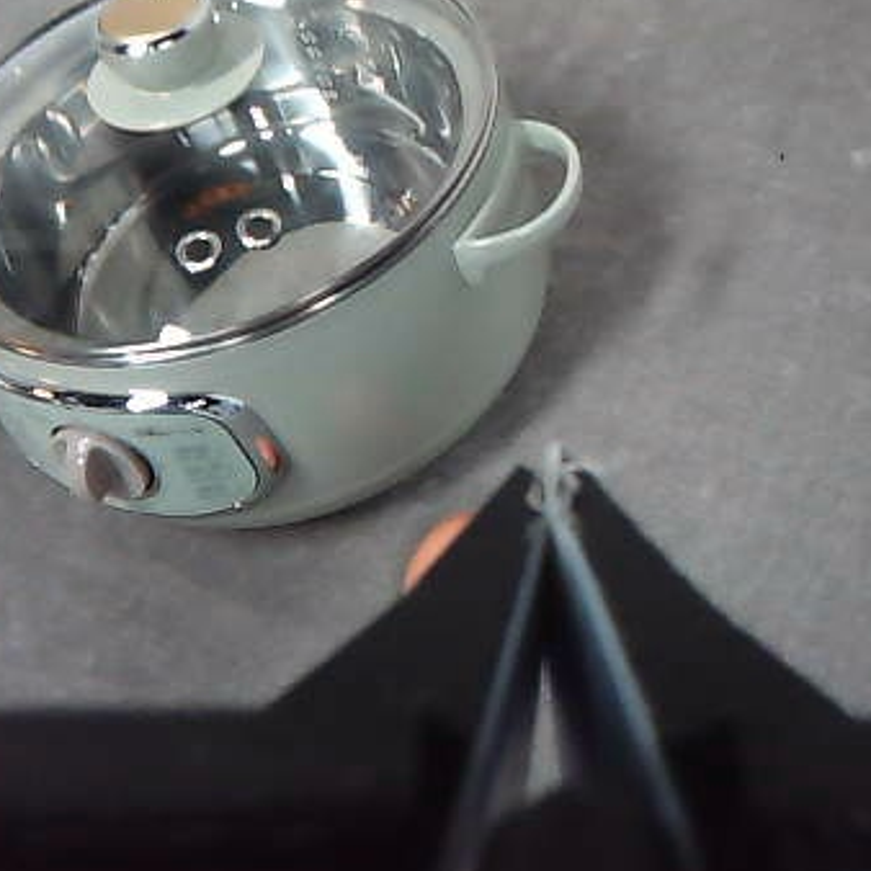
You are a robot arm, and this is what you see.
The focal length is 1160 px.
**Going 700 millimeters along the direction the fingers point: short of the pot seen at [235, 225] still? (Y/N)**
N

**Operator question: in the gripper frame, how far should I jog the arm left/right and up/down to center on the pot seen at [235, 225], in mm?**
Aligning the claw with the pot seen at [235, 225] in the gripper frame takes 154 millimeters left and 109 millimeters down.

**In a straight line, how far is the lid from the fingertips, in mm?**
Around 432 millimeters to the lid.

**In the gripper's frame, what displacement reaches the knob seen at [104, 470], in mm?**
You'd move 165 millimeters left, 149 millimeters down and 252 millimeters forward.

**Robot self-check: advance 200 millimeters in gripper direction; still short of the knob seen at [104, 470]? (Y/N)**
Y

